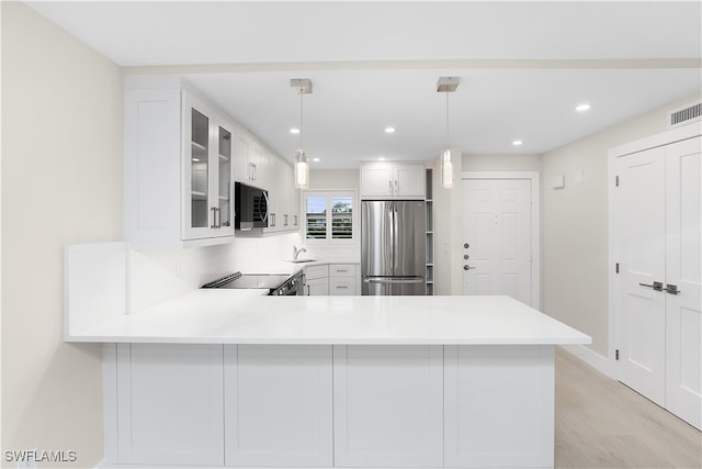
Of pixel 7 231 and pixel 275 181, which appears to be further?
pixel 275 181

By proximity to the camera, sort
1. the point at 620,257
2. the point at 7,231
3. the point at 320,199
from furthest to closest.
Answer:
the point at 320,199
the point at 620,257
the point at 7,231

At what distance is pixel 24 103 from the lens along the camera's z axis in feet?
5.02

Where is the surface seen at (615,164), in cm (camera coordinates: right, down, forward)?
(243, -64, 329)

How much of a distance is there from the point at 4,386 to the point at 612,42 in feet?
10.6

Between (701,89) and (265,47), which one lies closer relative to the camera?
(265,47)

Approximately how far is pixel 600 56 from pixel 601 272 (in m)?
2.30

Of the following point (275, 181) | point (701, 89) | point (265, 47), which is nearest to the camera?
point (265, 47)

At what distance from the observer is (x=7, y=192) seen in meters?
1.46

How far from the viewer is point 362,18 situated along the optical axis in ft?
5.41

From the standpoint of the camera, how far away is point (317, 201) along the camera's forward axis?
5.79 m

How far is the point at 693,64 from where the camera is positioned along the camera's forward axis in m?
2.08

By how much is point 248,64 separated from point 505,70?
59.5 inches

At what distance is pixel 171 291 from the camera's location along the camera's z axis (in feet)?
8.60

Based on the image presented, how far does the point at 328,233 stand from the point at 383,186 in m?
1.30

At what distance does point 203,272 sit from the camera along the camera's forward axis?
123 inches

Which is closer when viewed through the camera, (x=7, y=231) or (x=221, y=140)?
(x=7, y=231)

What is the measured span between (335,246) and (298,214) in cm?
77

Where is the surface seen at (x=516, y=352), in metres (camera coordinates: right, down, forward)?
(0.87, 0.62, 1.89)

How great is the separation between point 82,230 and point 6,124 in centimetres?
58

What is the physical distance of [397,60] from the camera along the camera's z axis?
2076 mm

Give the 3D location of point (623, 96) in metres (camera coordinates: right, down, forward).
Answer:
(1.94, -0.98, 2.55)

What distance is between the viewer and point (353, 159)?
495 centimetres
